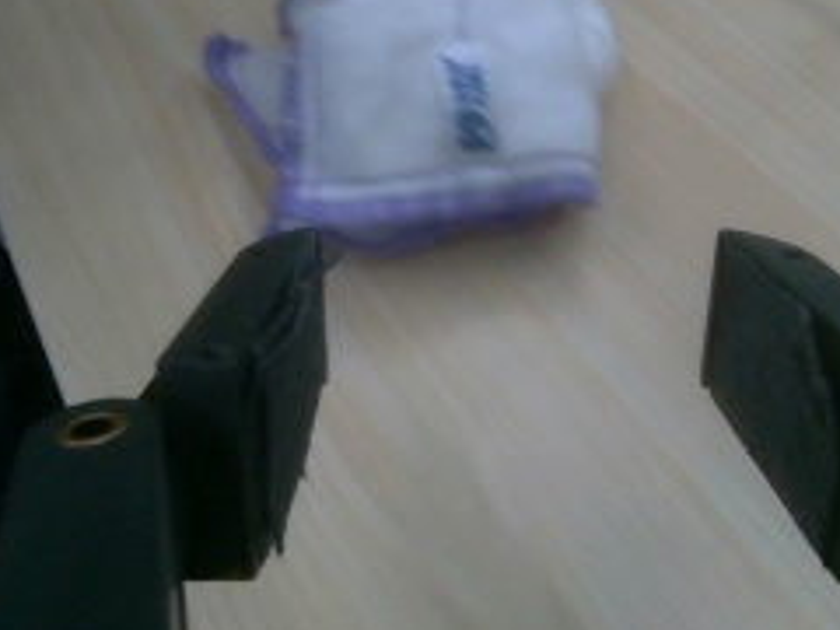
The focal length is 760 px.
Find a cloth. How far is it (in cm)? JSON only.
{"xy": [414, 103], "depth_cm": 17.7}
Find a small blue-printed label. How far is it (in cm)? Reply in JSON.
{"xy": [460, 57], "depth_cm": 17.9}
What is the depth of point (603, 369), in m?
0.180
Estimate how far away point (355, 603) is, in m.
0.150
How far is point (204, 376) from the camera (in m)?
0.068
